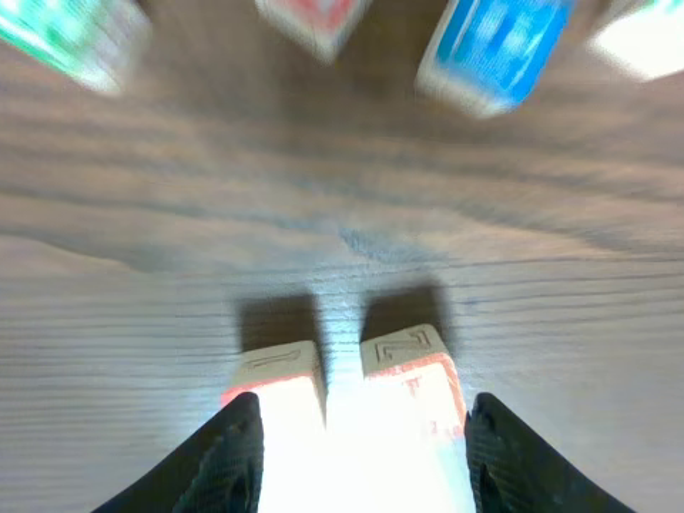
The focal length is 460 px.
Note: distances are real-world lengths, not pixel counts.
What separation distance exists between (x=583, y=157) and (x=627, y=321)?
70 mm

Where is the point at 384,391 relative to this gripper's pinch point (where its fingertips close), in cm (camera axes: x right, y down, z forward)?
(1.1, 1.1, 5.7)

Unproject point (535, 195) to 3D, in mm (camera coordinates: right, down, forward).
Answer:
(73, -23, 172)

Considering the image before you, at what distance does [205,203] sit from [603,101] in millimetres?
150

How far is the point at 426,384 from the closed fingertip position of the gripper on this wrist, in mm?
63

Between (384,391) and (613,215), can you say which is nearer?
(384,391)

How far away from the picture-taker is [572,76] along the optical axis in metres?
0.163

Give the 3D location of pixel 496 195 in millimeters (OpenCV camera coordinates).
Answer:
(58, -23, 171)

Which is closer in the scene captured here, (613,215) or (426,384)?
(426,384)

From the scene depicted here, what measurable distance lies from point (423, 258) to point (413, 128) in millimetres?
48

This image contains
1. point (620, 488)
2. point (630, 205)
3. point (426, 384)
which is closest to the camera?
point (426, 384)

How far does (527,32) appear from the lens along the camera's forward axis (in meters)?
0.131

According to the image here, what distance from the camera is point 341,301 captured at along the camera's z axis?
0.178 m

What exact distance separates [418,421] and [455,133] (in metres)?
0.102

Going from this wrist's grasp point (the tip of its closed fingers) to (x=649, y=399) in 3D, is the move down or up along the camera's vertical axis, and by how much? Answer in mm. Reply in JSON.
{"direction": "down", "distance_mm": 27}

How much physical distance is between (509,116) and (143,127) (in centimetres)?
13.0

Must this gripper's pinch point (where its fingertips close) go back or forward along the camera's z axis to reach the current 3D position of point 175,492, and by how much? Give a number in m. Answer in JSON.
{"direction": "back", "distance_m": 0.033}

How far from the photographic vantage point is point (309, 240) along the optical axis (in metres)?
0.173

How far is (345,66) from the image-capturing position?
0.529 feet

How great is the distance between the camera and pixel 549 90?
0.164m

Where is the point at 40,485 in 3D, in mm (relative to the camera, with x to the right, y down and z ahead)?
(-122, 92, 190)

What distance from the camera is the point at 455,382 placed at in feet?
0.503

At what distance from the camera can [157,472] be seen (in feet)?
0.219

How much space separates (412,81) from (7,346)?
179 mm

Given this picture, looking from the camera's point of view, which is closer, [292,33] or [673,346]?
[292,33]

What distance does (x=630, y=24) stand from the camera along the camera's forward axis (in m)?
0.140

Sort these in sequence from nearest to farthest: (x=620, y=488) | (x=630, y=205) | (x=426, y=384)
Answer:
1. (x=426, y=384)
2. (x=630, y=205)
3. (x=620, y=488)
